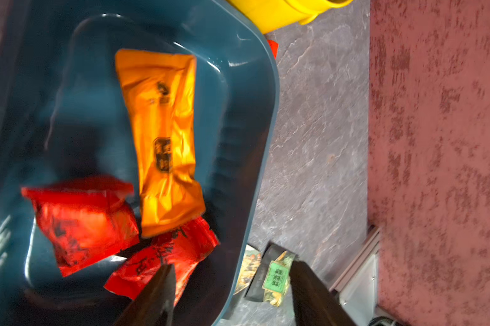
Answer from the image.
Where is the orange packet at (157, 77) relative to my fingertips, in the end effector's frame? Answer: 5.5 cm left, 6.4 cm up, 9.9 cm forward.
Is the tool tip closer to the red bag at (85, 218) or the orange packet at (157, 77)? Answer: The red bag.
